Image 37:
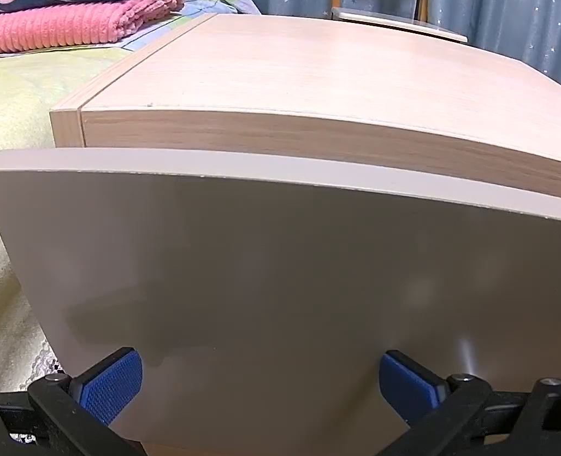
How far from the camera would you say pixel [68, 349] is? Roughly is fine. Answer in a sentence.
Relative to the camera, pixel [68, 349] sits at a depth of 0.16m.

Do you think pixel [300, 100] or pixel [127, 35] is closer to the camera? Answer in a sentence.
Comparing pixel [300, 100] with pixel [127, 35], the nearer to the camera is pixel [300, 100].

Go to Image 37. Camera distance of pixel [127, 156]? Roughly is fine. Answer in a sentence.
Pixel [127, 156] appears at a camera distance of 0.11m.

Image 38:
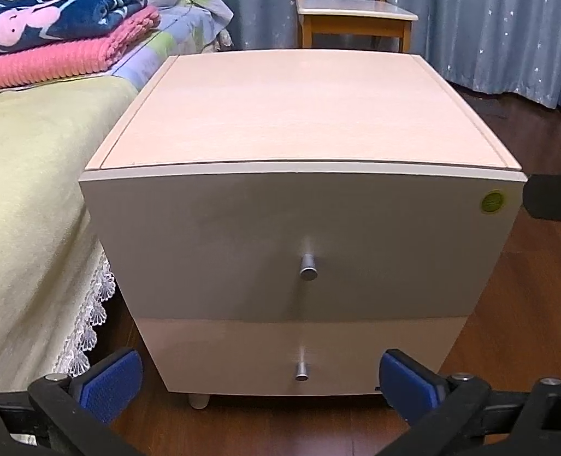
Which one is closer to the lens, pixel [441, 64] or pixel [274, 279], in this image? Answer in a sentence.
Of pixel [441, 64] and pixel [274, 279], the shallower in depth is pixel [274, 279].

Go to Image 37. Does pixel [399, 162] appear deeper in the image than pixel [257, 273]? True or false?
true

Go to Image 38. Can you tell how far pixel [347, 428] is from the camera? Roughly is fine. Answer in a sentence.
Pixel [347, 428] appears at a camera distance of 0.57m.

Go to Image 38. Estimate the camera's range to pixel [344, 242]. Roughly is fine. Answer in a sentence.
The estimated depth of pixel [344, 242] from the camera is 0.36m.

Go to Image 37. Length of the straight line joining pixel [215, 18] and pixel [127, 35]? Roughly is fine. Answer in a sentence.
The vector from pixel [215, 18] to pixel [127, 35] has a length of 0.40m.

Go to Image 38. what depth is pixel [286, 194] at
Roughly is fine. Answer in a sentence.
The range from the camera to pixel [286, 194] is 0.33m.

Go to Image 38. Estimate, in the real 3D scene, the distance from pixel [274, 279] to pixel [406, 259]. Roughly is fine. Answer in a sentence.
The distance of pixel [274, 279] from pixel [406, 259] is about 0.13m.

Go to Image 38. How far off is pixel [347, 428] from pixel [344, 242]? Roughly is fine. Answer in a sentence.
Taking depth into account, pixel [344, 242] and pixel [347, 428] are 0.37m apart.

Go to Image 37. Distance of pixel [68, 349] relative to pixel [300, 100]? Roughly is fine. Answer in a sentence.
The 3D distance between pixel [300, 100] and pixel [68, 349] comes to 0.15m.

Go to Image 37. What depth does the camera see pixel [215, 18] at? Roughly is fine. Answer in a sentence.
Measured from the camera, pixel [215, 18] is 0.39m away.

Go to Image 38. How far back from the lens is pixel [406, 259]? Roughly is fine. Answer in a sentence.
From where the picture was taken, pixel [406, 259] is about 0.37m away.

